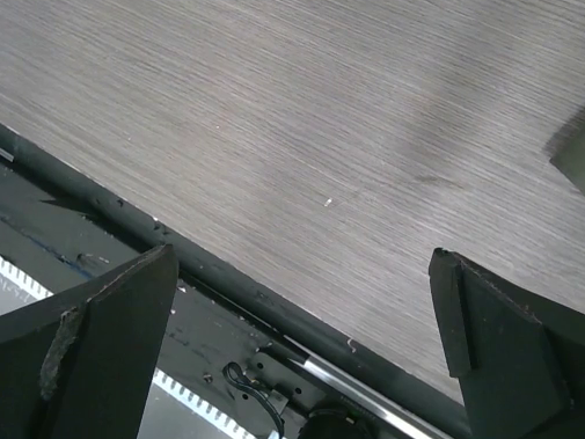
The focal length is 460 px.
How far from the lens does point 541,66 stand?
276mm

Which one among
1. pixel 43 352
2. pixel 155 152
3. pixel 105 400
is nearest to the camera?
pixel 43 352

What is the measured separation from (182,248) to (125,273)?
0.327 m

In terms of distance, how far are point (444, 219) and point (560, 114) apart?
0.102 m

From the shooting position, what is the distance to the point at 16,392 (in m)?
0.073

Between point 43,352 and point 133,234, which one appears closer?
point 43,352

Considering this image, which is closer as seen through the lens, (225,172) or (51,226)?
(225,172)

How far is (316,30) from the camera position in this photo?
32.4cm

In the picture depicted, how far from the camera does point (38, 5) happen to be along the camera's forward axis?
1.355 feet

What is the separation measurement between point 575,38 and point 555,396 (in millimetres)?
269

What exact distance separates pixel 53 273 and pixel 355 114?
1.203ft

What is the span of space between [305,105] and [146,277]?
9.62 inches

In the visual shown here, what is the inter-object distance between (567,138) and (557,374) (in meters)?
0.256

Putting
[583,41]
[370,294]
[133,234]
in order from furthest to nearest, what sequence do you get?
[133,234] > [370,294] > [583,41]

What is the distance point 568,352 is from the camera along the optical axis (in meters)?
0.072

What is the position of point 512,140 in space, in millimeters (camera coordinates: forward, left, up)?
(294, -147, 53)

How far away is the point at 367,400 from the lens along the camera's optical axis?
388mm

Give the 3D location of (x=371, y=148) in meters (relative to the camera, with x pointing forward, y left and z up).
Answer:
(0.332, -0.058, 0.052)

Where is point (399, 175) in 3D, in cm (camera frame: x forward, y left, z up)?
(32.9, -7.8, 3.2)

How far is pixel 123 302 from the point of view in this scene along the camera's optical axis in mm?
111

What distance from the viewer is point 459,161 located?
0.310 metres

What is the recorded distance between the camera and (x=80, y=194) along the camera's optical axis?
474 mm
